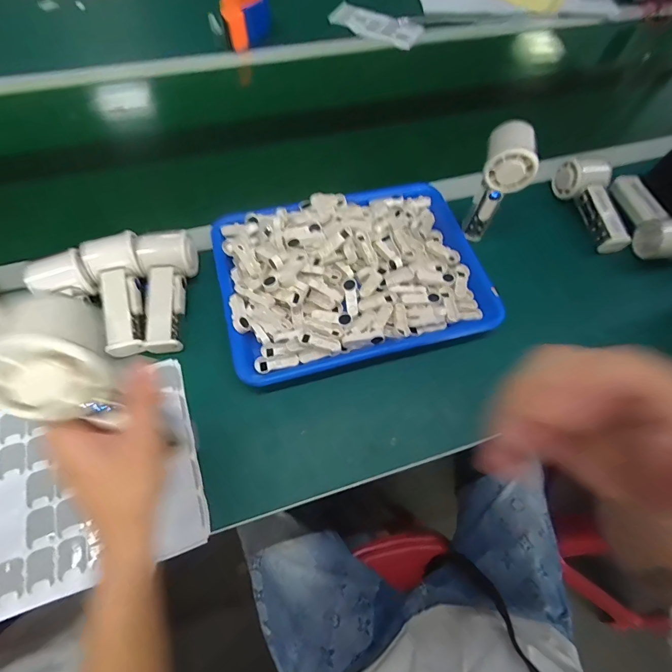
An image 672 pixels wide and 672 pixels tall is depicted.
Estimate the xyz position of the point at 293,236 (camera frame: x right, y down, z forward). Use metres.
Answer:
(-0.053, -0.124, 0.464)

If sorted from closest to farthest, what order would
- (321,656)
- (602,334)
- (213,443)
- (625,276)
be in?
1. (213,443)
2. (321,656)
3. (625,276)
4. (602,334)

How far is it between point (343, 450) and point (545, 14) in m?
1.068

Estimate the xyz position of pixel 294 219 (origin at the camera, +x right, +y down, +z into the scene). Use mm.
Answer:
(-54, -152, 486)

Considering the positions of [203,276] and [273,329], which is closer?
[273,329]

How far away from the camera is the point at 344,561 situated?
0.535m

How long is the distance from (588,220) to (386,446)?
0.456m

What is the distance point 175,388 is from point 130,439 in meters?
0.180

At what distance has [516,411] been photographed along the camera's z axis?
8.18 inches

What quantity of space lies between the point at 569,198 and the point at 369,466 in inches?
19.97

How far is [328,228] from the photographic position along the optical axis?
486mm

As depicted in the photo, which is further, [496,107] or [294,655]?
[496,107]

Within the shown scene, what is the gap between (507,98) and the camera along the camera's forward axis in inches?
48.79

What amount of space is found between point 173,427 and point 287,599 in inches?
11.17

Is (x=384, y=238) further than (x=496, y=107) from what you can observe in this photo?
No

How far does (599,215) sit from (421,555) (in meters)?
0.589

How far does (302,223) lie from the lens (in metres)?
0.480

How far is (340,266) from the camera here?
48.7cm

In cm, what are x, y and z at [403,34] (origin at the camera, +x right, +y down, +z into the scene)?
(14.8, -65.7, 81.3)

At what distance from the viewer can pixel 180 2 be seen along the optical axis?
124.3cm

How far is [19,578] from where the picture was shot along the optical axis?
1.117 ft

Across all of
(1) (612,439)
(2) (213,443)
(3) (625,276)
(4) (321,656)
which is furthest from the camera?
(3) (625,276)

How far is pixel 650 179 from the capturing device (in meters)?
0.626
